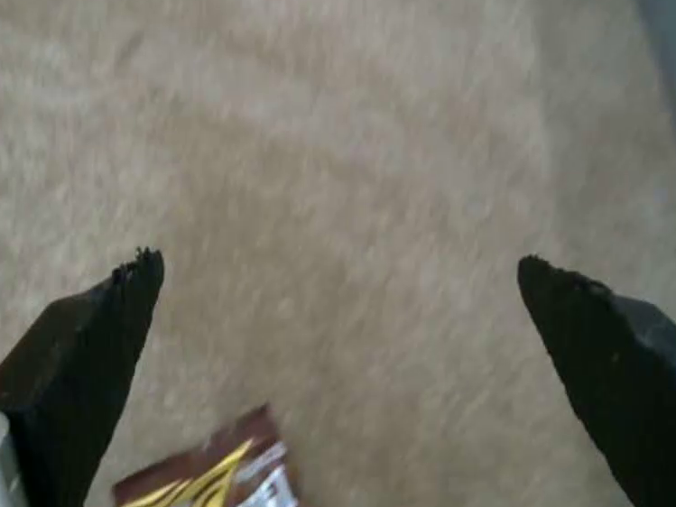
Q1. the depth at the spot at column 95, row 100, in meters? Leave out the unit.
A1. 0.308

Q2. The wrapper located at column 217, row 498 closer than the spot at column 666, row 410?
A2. No.

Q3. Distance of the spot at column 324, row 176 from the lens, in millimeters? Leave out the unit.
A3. 319

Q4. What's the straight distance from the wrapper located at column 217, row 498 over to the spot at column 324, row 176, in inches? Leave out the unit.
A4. 7.2

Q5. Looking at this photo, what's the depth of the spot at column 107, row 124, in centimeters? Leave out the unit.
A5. 29.9

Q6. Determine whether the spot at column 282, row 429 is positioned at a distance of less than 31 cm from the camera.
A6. Yes.

